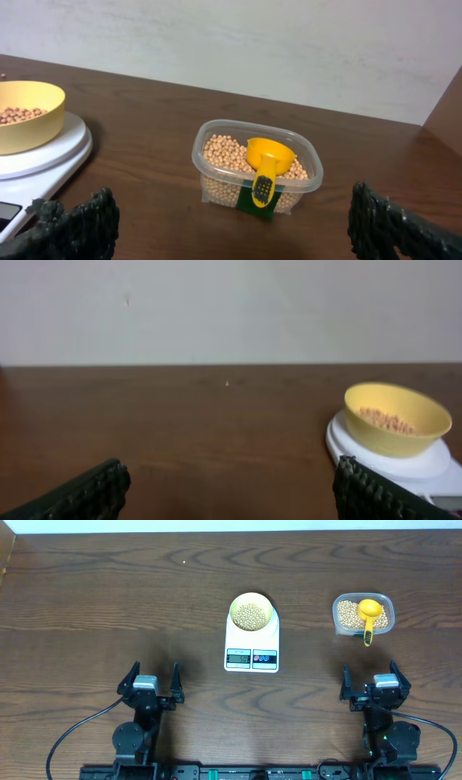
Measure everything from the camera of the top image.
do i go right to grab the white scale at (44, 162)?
nope
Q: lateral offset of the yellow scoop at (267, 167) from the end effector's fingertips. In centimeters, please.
Roughly 4.3 centimeters right for the yellow scoop at (267, 167).
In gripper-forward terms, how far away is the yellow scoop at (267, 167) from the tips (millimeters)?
The yellow scoop at (267, 167): 155 millimeters.
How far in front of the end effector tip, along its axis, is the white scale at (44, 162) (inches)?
Approx. 6.0 inches.
